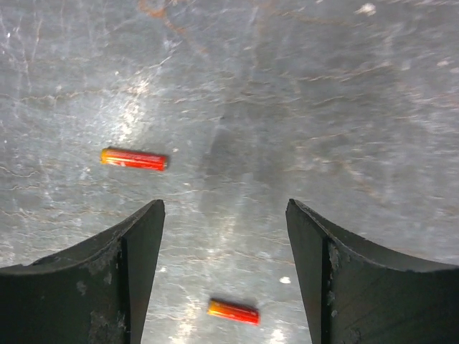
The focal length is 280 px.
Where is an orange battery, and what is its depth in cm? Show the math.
Location: (110, 155)
Opposite edges: (100, 155), (166, 164)
Span in the image = √((166 − 100)² + (164 − 155)²) = 67 px
True span ≈ 4.7 cm
Depth = focal length × true span / span in the image = 280 × 4.7 / 67 = 19.6 cm
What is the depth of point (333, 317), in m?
0.087
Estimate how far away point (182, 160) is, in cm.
19.9
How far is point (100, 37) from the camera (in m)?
0.177
